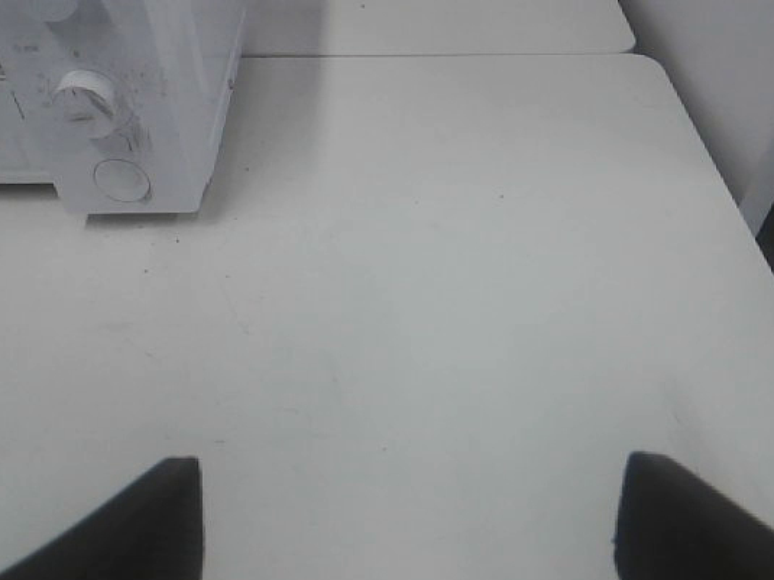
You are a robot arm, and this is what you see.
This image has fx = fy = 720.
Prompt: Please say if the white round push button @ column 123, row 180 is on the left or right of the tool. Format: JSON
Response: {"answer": "left"}

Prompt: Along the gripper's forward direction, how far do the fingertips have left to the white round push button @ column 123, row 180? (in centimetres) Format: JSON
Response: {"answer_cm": 39.6}

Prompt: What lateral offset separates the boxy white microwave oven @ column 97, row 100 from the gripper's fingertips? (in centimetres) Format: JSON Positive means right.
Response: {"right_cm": -17.7}

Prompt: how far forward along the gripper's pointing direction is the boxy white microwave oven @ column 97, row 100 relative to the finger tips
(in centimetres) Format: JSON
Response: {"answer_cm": 34.9}

